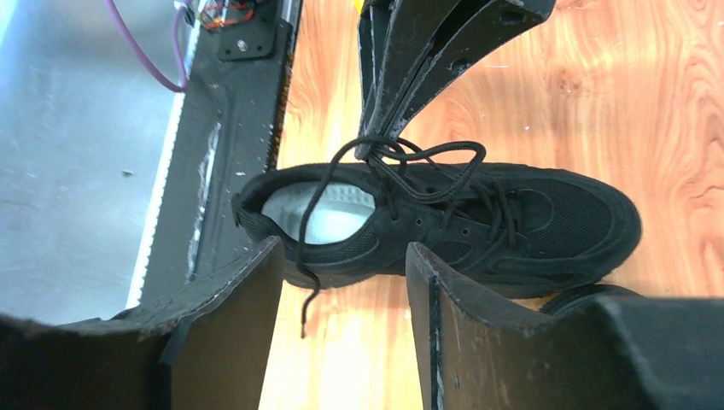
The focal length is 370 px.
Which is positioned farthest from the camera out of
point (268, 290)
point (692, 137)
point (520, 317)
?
point (692, 137)

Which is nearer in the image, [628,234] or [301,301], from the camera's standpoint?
[628,234]

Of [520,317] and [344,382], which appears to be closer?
[520,317]

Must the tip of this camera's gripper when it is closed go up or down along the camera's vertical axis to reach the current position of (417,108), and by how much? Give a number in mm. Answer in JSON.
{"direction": "up", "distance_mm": 63}

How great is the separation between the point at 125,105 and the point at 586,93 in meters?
0.502

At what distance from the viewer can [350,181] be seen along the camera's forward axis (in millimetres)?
242

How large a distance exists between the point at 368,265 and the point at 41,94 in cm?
53.2

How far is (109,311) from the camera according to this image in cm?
36.4

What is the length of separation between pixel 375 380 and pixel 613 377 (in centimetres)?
29.1

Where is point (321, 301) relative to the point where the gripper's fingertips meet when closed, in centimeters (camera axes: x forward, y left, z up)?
(17.2, 2.6, -6.8)

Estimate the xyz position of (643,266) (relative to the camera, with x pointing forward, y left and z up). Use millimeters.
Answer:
(274, -215, -48)

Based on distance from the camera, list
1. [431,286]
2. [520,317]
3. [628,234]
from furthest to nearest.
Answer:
1. [628,234]
2. [431,286]
3. [520,317]

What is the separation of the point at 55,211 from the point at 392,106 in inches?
17.47

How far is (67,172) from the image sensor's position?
0.433 metres

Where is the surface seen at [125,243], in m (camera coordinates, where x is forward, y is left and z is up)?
(0.384, 0.246, -0.043)

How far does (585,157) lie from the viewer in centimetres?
30.7

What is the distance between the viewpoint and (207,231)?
1.202ft

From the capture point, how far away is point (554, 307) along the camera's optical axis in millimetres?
247

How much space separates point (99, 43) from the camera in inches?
19.27

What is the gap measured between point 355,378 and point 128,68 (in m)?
0.459

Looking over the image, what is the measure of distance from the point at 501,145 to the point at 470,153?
2.7 centimetres

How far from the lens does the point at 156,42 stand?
1.526ft

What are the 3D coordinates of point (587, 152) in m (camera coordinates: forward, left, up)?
(0.307, -0.194, 0.043)

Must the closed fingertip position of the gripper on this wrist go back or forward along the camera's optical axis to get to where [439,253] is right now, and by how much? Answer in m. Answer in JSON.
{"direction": "forward", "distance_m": 0.080}

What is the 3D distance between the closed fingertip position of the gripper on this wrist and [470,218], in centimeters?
11.3

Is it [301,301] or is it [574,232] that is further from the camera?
[301,301]

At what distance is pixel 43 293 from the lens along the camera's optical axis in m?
0.389
